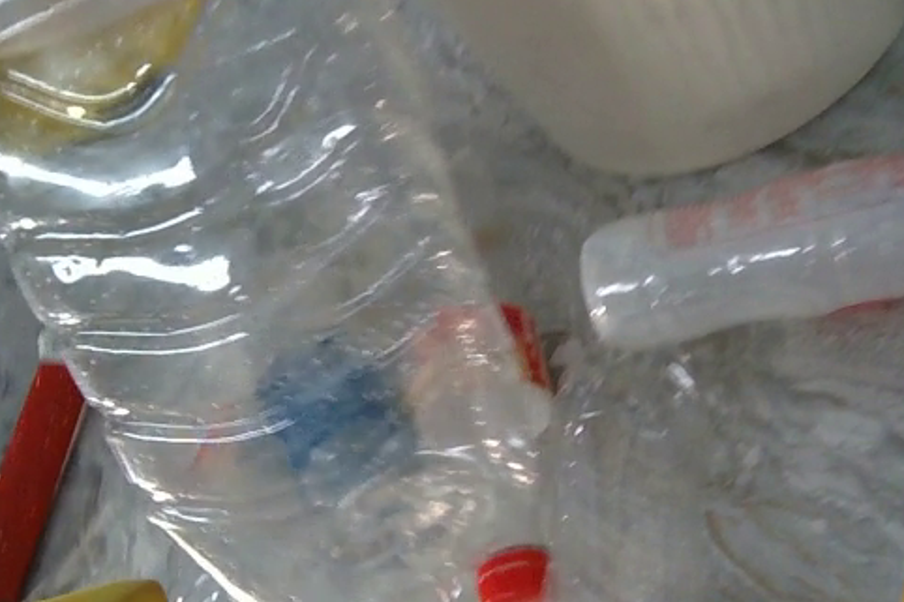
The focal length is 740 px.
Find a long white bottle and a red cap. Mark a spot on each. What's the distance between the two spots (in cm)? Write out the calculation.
Long white bottle: pixel (850, 233), depth ≈ 25.2 cm
Red cap: pixel (512, 578), depth ≈ 27.2 cm
Difference across the image ≈ 17.2 cm
Depth difference = 27.2 − 25.2 = 2.0 cm
Total distance = √(difference across the image² + depth difference²) = √(17.2² + 2.0²) = 17.3 cm
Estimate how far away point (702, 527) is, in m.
0.285
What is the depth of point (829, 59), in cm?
31.6
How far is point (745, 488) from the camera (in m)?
0.283
